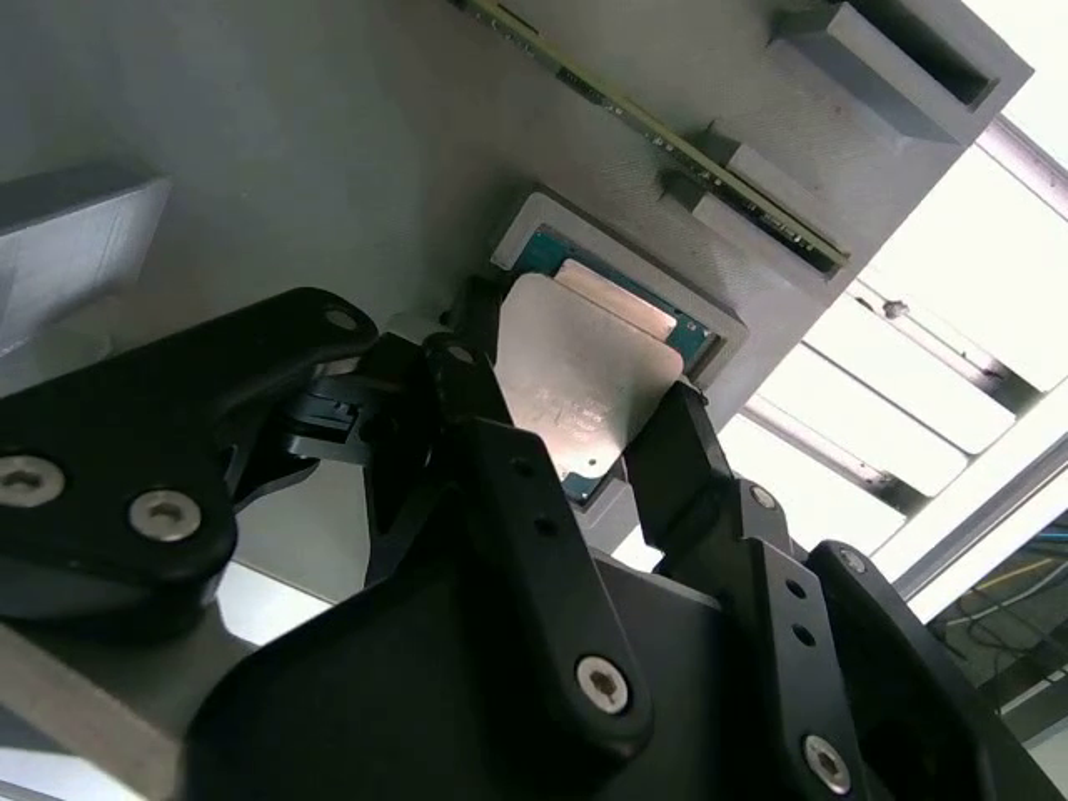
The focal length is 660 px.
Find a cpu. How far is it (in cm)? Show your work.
Pixel: (586, 366)
Opposite edges: (499, 320), (638, 430)
Size in pixels = √((638 − 499)² + (430 − 320)²) = 177 px
Actual size ≈ 4.1 cm
Depth = focal length × actual size ÷ size in pixels = 660 × 4.1 ÷ 177 = 15.3 cm
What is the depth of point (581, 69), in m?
0.123
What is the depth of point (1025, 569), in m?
1.268
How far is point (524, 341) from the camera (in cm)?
14.0
